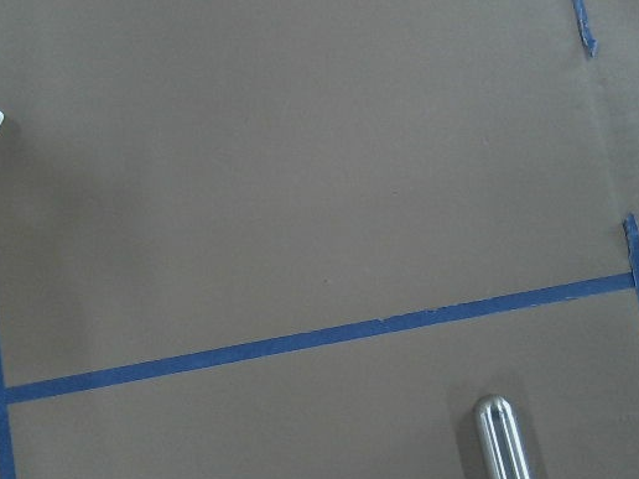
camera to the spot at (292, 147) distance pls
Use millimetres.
368 millimetres
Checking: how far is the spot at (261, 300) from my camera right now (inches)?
14.0 inches
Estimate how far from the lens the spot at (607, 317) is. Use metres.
0.355 metres
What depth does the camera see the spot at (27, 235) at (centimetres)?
35.9 centimetres
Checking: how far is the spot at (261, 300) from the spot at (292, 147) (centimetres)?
9.8 centimetres
